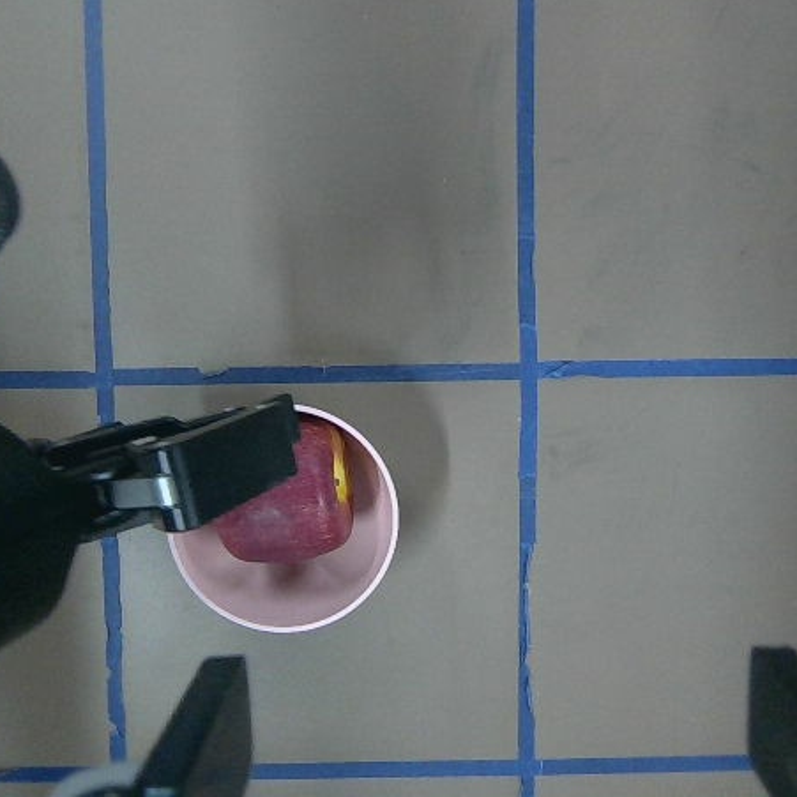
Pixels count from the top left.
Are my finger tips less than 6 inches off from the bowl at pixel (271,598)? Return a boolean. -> False
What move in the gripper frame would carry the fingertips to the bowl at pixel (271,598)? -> Left by 4.0 inches, down by 3.6 inches, forward by 10.7 inches
